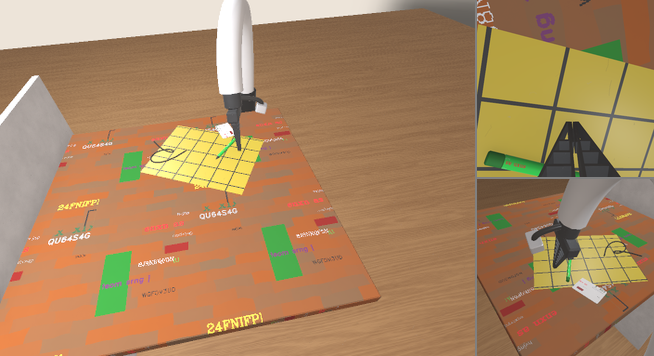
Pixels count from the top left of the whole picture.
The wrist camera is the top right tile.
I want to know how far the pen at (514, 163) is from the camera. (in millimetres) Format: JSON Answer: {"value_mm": 130}
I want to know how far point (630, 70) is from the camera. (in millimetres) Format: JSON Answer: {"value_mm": 153}
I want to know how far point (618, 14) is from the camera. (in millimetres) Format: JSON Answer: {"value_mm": 138}
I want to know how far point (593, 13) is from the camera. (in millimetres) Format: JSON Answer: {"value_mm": 132}
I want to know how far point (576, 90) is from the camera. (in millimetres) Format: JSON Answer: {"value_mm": 142}
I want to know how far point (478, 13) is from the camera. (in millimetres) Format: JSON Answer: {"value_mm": 109}
